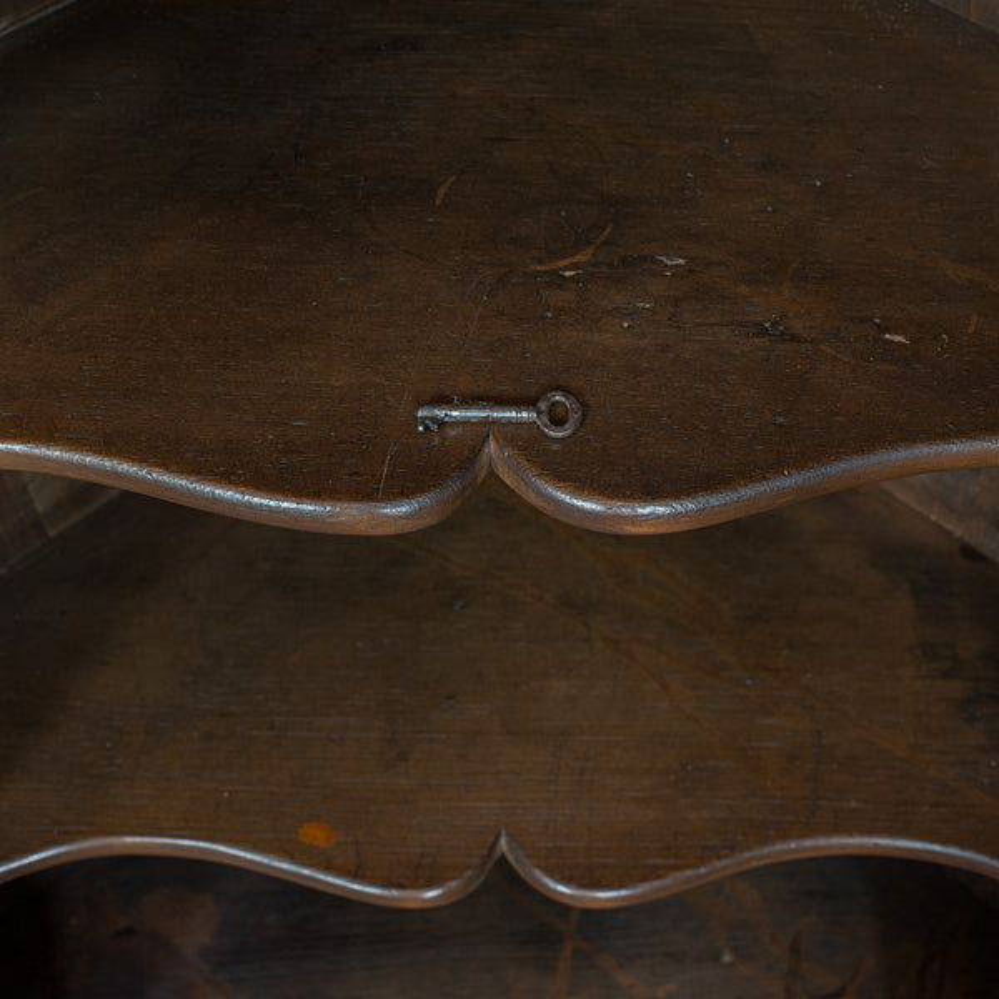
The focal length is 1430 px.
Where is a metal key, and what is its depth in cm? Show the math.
Position in the image: (541, 413)
Endpoints: (417, 415), (581, 413)
Apparent span = √((581 − 417)² + (415 − 413)²) = 164 px
True span ≈ 6.4 cm
Depth = focal length × true span / apparent span = 1430 × 6.4 / 164 = 55.8 cm
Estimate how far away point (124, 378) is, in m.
0.57
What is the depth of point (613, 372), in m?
0.57
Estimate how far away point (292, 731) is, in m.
0.79
